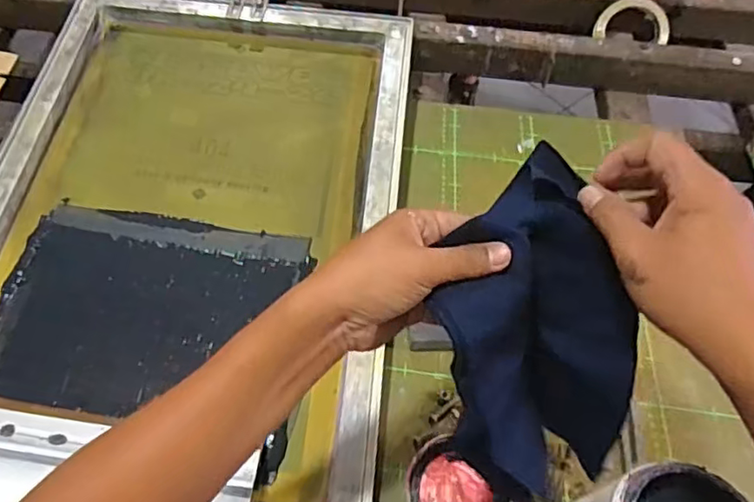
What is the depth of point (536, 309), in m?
0.37
